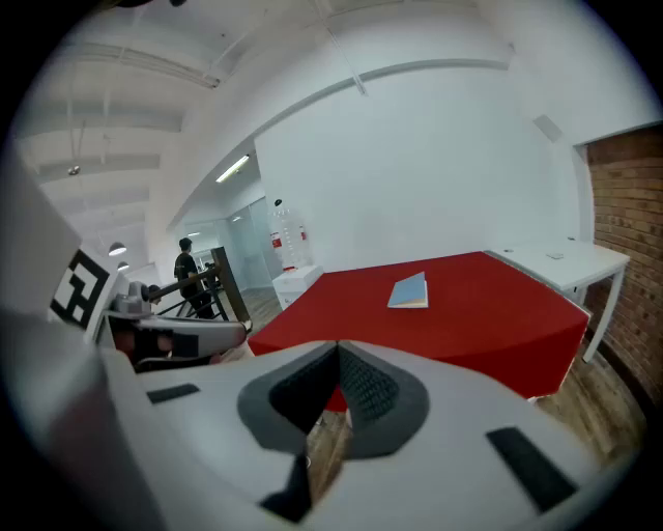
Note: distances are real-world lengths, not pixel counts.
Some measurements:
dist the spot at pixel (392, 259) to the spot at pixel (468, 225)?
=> 22.2 in
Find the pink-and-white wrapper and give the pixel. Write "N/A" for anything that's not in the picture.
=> N/A
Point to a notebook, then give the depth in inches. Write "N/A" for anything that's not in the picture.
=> (410, 291), 22.8 in
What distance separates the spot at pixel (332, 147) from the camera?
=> 38.5 in
